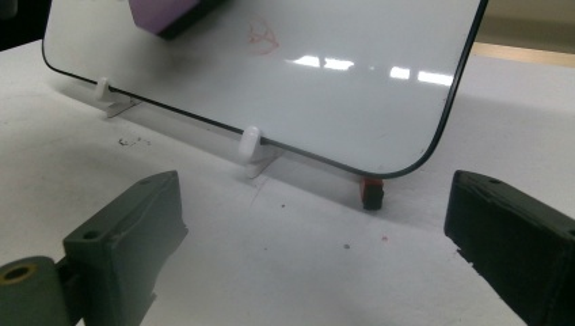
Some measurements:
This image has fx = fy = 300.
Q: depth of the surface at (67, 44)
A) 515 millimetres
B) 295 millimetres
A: B) 295 millimetres
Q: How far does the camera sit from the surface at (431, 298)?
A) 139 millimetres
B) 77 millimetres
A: A) 139 millimetres
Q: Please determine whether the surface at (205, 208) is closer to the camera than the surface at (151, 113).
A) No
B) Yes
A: B) Yes
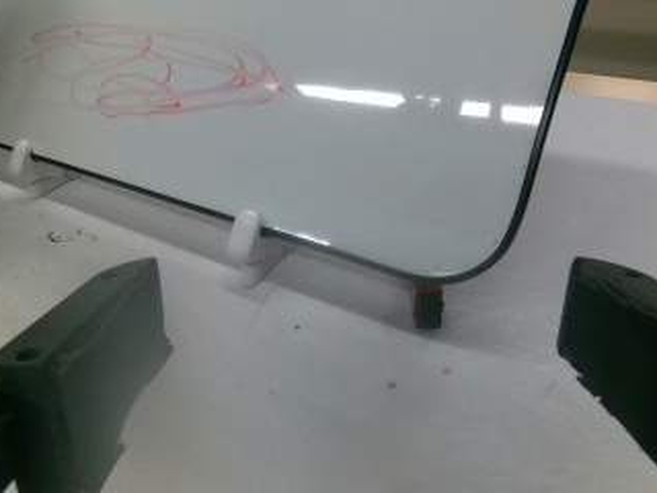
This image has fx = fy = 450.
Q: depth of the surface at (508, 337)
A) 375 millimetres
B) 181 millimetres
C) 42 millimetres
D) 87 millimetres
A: B) 181 millimetres
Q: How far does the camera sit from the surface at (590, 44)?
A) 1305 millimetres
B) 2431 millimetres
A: A) 1305 millimetres
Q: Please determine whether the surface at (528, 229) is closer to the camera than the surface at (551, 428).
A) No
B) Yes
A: A) No
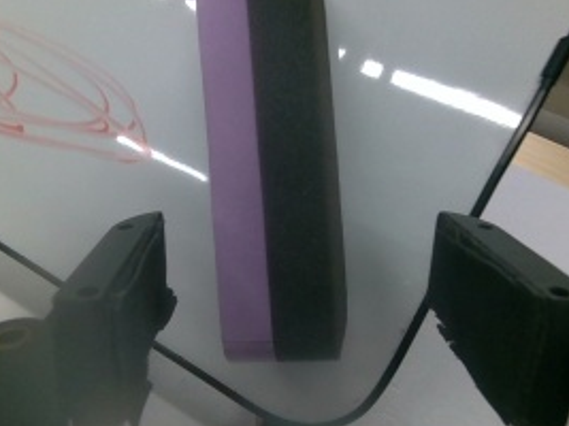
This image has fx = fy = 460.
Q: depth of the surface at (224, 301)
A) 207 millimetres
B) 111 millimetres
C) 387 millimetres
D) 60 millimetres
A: B) 111 millimetres
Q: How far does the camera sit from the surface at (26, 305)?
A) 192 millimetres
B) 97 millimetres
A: A) 192 millimetres
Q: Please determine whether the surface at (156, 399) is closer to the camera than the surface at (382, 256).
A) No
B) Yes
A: A) No
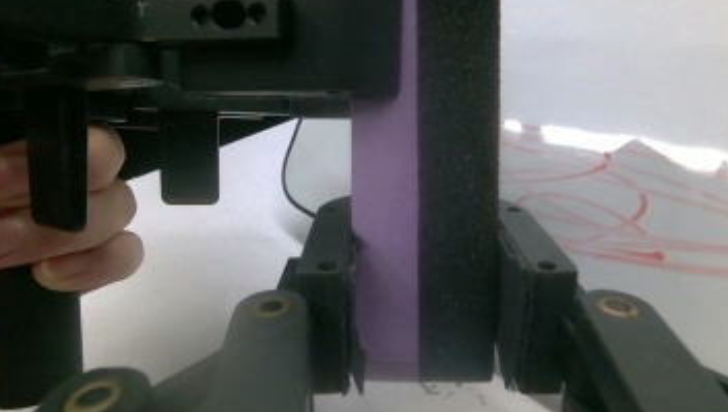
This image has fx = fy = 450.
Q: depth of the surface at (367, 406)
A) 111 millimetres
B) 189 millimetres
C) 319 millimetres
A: B) 189 millimetres
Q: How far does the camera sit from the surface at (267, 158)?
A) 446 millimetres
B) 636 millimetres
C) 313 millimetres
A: A) 446 millimetres
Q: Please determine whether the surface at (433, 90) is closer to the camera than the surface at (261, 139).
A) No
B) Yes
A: B) Yes
